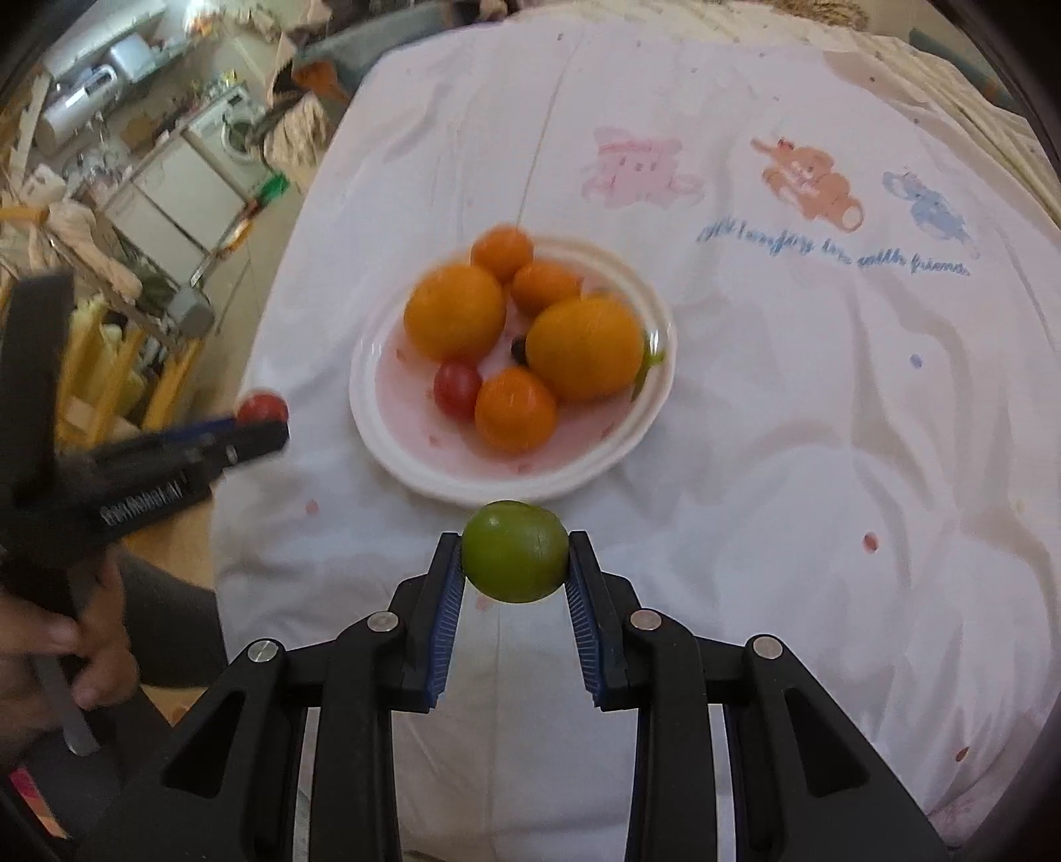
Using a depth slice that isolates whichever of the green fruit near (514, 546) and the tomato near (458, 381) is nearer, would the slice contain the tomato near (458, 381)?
no
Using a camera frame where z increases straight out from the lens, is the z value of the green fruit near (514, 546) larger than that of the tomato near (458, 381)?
no
